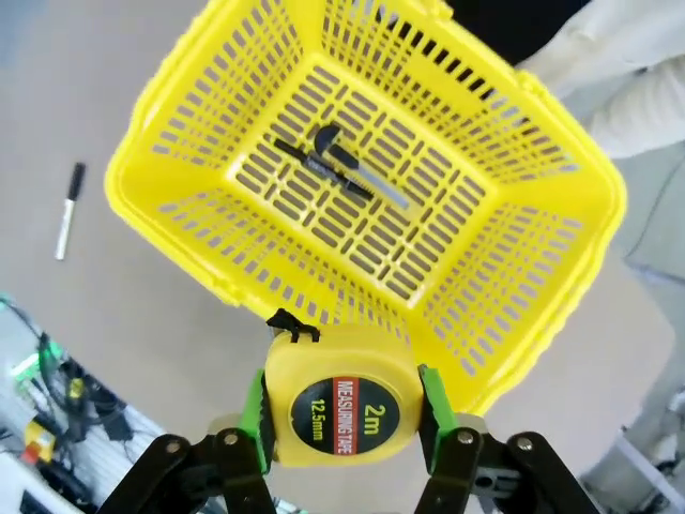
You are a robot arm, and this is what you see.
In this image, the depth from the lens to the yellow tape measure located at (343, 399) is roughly 12 centimeters.
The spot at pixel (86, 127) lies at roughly 41 centimeters from the camera.
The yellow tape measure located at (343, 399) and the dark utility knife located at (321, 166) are 33 centimeters apart.
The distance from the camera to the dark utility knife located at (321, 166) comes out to 41 centimeters.
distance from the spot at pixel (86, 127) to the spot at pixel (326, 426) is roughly 50 centimeters
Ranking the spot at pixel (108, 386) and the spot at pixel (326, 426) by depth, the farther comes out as the spot at pixel (108, 386).
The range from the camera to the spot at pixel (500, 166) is 38 centimeters.
